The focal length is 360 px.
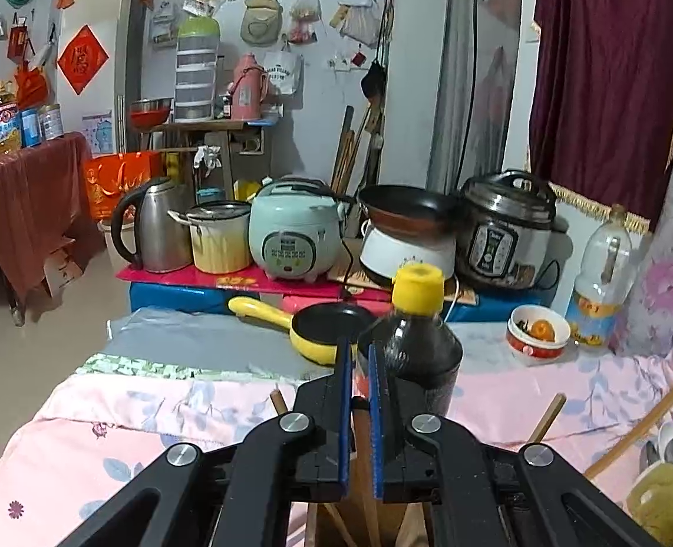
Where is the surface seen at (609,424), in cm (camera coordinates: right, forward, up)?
(39.1, 38.2, -22.7)

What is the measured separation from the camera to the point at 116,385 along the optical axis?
1.434 ft

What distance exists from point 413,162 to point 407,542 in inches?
82.68

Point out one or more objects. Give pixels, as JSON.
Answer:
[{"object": "chopstick", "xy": [362, 435]}]

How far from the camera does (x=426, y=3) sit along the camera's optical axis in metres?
1.596

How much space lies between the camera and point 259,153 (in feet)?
6.219

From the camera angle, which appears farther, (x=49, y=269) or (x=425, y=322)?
(x=49, y=269)

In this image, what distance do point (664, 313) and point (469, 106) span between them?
181.8 cm

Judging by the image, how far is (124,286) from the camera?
5.326ft

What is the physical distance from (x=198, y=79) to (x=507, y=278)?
177.4 centimetres

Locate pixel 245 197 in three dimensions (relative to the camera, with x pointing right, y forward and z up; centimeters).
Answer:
(-49.5, 188.7, 40.4)

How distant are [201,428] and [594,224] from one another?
34.91 inches

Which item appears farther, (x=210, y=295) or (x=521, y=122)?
(x=521, y=122)

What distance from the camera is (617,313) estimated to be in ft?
1.738

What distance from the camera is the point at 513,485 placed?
6.2 centimetres

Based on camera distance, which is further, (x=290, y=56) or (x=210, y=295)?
(x=290, y=56)

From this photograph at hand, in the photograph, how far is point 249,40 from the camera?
5.933 ft

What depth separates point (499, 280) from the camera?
77.9cm
